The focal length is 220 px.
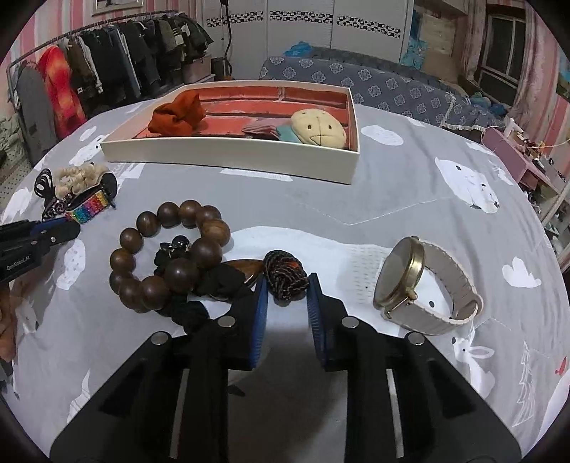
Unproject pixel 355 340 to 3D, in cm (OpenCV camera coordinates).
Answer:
(2.3, 3.7, 6.2)

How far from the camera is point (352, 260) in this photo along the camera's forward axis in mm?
141

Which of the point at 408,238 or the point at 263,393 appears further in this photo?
the point at 408,238

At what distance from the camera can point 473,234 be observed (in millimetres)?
150

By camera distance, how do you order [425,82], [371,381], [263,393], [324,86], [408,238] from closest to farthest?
[371,381] < [263,393] < [408,238] < [324,86] < [425,82]

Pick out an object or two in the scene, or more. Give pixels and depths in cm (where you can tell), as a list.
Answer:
- wooden bead bracelet [167,253]
- plush hair tie [317,128]
- gold watch [424,285]: 12.4 cm
- dark braided band [285,274]
- black scrunchie [198,305]: 10.9 cm

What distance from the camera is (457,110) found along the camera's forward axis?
98.4 centimetres

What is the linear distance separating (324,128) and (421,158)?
13.8 centimetres

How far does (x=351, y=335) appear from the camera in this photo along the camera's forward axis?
0.065 meters

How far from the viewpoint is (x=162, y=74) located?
4.892 ft

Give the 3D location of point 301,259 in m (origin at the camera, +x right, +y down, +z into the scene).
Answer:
(0.011, 0.021, 0.142)

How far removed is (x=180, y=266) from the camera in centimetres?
10.7

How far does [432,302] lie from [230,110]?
1.176 ft

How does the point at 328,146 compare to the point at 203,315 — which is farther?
the point at 328,146

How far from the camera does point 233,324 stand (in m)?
0.069

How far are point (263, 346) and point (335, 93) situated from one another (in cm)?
38.2

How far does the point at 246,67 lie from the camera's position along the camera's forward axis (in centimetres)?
264.4

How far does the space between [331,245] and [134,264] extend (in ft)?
0.469
